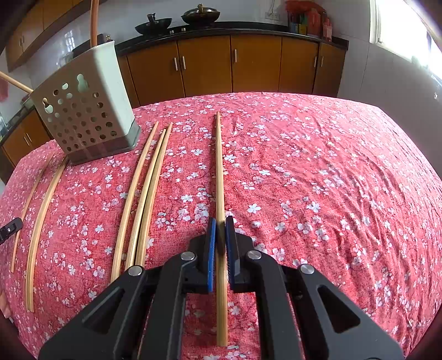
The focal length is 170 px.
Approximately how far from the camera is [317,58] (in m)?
1.04

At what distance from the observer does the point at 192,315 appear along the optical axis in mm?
86

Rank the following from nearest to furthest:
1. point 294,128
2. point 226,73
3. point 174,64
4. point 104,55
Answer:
point 104,55, point 294,128, point 174,64, point 226,73

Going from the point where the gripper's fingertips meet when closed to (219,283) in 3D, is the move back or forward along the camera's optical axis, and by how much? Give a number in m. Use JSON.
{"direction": "back", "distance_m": 0.030}

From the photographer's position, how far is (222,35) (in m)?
0.88

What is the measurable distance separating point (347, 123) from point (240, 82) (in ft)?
3.85

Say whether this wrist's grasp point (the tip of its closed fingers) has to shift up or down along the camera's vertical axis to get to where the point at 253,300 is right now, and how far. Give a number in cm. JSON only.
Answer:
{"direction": "down", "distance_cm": 4.3}

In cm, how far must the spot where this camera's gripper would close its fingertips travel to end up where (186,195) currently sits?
4.5

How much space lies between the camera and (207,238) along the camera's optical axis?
0.295 ft

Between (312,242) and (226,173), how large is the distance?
3.96 inches

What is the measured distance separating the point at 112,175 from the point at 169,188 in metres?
0.08

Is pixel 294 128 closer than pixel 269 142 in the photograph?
No

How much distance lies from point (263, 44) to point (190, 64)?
0.58 meters

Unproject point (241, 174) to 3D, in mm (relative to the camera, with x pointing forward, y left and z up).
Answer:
(164, -20, 5)

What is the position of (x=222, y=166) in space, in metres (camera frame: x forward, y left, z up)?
(0.167, -0.002, 0.013)

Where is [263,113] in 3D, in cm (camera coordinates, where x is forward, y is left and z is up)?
(24.4, -6.7, 10.3)

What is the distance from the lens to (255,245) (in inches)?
4.58

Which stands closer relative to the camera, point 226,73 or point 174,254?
point 174,254

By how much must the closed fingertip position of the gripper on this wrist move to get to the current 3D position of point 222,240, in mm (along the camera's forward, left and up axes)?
(-17, 0, -5)

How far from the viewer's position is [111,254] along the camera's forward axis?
113 millimetres

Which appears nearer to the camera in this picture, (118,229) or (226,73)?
(118,229)

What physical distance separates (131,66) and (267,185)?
131.8 centimetres

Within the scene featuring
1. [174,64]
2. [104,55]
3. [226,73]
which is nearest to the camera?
[104,55]

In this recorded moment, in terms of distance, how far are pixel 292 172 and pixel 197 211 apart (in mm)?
99

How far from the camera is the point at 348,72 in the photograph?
1.07m

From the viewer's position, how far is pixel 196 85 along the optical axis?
1.16m

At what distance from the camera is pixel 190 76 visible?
1095 mm
